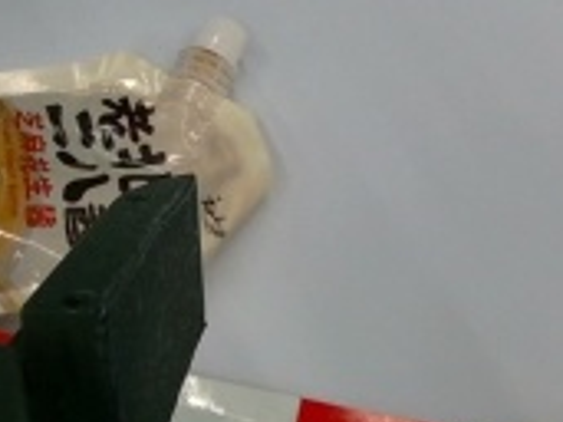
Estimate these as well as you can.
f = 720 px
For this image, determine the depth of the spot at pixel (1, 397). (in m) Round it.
0.07
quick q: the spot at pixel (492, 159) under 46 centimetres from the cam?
Yes
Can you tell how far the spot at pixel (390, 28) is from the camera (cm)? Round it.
29
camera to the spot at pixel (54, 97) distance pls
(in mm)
249
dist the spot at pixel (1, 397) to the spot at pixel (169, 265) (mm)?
27
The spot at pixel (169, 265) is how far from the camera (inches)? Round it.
3
